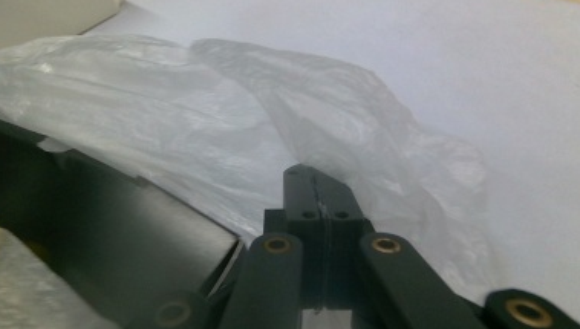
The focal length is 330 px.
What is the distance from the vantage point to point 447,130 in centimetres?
18.4

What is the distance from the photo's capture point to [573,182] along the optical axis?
0.158 metres

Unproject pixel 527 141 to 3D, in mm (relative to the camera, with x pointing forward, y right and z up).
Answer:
(175, 123, 12)

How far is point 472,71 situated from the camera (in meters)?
0.209

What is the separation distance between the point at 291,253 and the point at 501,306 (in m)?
0.038

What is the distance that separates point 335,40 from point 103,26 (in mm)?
206

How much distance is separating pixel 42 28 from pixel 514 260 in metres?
0.351

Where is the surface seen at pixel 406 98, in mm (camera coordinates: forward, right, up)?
(201, 69, 39)

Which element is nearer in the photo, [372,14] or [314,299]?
[314,299]

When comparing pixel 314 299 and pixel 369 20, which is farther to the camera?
pixel 369 20

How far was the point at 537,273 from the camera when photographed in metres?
0.137

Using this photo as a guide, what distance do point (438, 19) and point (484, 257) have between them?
0.182m

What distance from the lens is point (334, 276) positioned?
7.9 centimetres

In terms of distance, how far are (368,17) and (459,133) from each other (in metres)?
0.124

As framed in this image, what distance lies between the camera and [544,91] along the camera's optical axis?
0.637 feet

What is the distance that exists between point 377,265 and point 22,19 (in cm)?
31.6

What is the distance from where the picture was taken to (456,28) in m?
0.236

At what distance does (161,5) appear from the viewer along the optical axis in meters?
0.301

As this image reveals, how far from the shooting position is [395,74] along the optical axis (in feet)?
0.703

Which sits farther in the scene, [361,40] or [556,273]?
[361,40]

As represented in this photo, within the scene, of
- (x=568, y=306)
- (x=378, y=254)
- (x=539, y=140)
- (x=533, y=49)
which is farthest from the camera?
(x=533, y=49)

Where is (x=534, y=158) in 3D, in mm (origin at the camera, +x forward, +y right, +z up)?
(168, 122, 3)

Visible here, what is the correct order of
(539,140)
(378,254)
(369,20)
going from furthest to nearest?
(369,20)
(539,140)
(378,254)
